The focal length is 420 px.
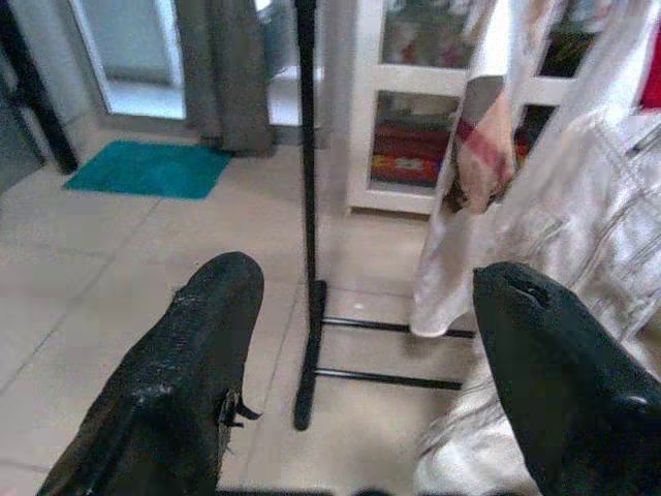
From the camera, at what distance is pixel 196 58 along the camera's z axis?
1159 mm

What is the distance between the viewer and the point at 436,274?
2.283ft

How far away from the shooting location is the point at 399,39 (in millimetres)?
962

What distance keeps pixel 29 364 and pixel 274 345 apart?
1.661 ft

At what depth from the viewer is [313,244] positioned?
28.55 inches

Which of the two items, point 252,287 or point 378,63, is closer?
point 252,287

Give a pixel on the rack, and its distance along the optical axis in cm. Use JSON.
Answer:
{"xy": [308, 362], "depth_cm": 86.6}

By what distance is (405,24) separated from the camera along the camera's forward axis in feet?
3.098

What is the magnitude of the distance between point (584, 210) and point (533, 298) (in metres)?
0.338

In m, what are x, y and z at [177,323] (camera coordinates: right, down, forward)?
(-0.025, 0.012, 0.067)

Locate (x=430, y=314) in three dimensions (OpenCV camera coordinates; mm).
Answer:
(168, 118, 735)

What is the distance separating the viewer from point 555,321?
0.235 feet

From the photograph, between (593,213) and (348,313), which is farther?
(348,313)

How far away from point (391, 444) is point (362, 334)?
0.812 feet

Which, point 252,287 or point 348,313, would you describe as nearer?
point 252,287

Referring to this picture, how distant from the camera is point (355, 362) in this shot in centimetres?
90.9

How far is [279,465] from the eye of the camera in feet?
2.472

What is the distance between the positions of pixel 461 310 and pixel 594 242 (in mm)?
385
